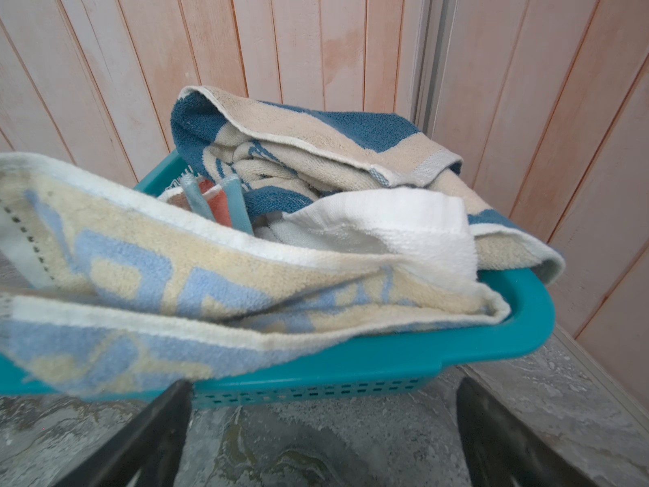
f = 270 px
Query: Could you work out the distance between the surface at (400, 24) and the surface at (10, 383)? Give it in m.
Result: about 0.517 m
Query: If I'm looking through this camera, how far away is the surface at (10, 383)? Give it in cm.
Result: about 10.7 cm
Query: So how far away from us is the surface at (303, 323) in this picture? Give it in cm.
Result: about 11.5 cm
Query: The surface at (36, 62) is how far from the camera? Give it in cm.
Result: about 35.0 cm
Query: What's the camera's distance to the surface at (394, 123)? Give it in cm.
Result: about 26.6 cm
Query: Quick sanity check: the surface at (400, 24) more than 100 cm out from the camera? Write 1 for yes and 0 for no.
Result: 0
